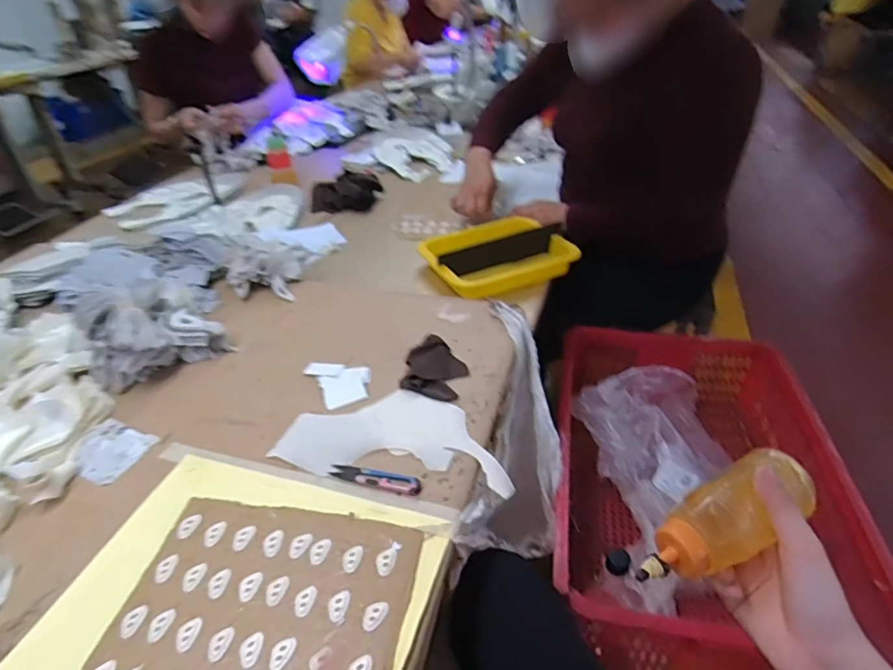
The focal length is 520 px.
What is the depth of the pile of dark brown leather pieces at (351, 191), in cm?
121.5
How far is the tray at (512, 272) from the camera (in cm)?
95.6
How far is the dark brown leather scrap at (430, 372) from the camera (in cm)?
68.1
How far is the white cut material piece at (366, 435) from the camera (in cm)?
59.7
